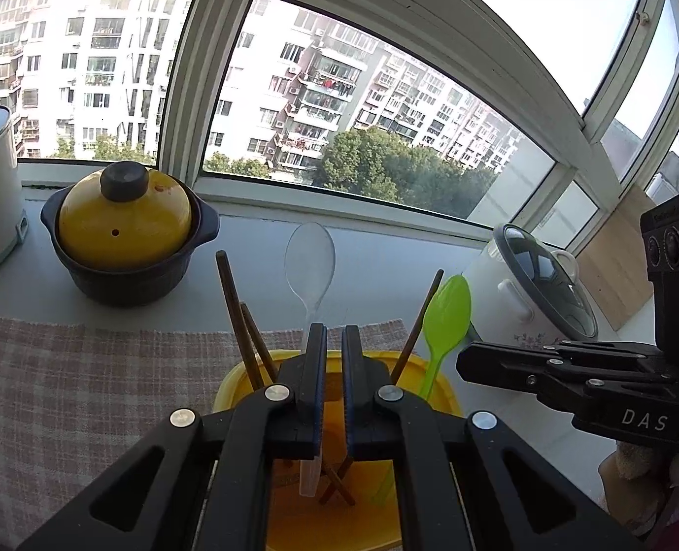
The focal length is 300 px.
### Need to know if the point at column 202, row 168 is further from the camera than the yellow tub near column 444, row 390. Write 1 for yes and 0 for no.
1

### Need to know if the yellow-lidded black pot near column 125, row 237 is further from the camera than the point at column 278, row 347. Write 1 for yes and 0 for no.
0

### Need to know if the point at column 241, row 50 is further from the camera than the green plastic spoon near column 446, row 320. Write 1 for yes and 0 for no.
1

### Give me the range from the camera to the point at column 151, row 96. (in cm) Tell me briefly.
In camera coordinates, the point at column 151, row 96 has a depth of 29.4cm.

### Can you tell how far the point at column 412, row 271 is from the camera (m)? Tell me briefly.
The camera is separated from the point at column 412, row 271 by 0.515m.

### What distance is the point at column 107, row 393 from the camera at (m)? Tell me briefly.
Looking through the camera, the point at column 107, row 393 is about 0.193m away.

